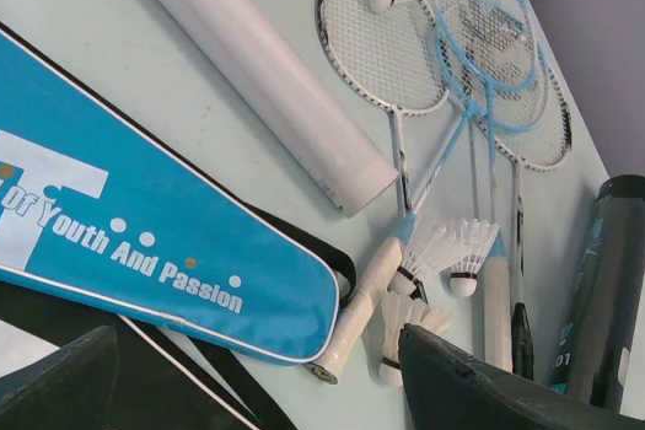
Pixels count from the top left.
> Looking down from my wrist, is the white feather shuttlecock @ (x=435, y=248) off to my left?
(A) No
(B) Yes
(A) No
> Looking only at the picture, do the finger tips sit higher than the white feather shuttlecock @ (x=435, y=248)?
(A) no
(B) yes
(A) no
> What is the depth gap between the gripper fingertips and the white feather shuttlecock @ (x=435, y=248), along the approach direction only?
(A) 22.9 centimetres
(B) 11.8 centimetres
(A) 22.9 centimetres
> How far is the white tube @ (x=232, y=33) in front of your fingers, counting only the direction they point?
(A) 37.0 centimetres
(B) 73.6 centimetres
(A) 37.0 centimetres
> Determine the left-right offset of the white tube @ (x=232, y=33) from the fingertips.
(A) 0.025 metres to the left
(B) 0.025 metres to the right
(A) 0.025 metres to the left
